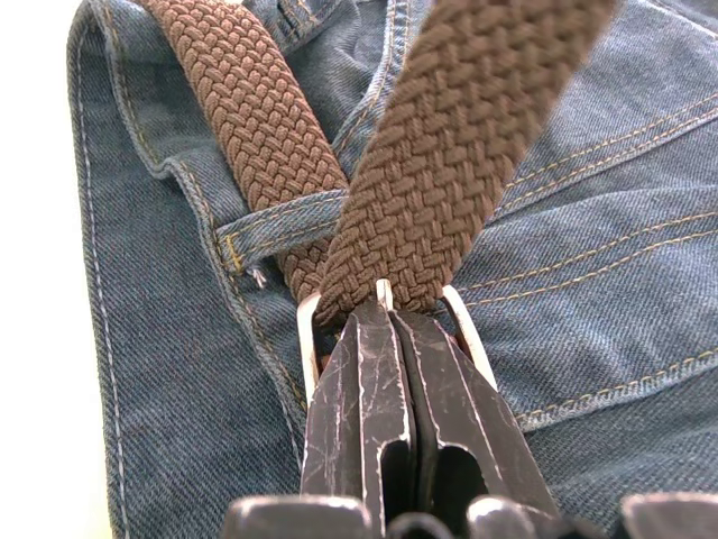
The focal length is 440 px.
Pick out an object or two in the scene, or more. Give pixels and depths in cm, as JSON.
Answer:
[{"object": "brown strap", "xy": [449, 145], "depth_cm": 7.8}, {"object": "silver buckle", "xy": [305, 337], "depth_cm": 10.1}]

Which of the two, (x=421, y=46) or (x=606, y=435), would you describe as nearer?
(x=421, y=46)

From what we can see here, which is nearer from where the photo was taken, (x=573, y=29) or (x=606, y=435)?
(x=573, y=29)

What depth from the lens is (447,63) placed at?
2.83 inches

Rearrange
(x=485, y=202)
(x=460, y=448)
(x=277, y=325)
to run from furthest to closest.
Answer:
(x=277, y=325)
(x=485, y=202)
(x=460, y=448)

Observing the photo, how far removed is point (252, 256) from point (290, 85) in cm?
5.3

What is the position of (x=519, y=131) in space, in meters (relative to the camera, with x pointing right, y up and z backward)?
(0.028, 0.024, -0.075)

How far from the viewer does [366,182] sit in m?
0.084

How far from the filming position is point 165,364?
0.109 m

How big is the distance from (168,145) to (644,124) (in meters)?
0.165

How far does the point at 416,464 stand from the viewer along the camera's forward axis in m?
0.061

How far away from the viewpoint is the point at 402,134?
0.078 m

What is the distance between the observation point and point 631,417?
9.9 cm

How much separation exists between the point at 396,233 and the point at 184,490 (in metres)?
0.071

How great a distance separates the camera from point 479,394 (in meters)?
0.066

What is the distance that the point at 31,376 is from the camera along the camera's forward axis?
0.107 metres

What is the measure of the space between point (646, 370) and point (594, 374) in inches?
0.50

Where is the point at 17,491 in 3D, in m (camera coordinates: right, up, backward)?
(-0.074, -0.048, -0.094)
